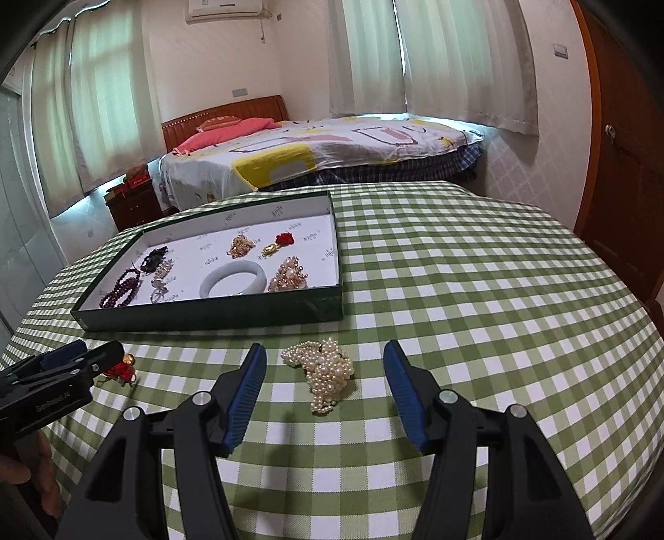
Q: quick q: point <332, 134> farther from cam than point <243, 246>? True or false?
A: true
Q: Which is the more faraway one, point <376, 179> or point <400, 251>?
A: point <376, 179>
Q: Depth to point <237, 239>, please. Use cm.
A: 30.4 centimeters
Q: What's the spatial distance between point <332, 134> and point <400, 251>? Use cm.
A: 74.2 centimeters
Q: How far away from the viewer does point <353, 434> sit? Use cm.
A: 12.5 centimeters
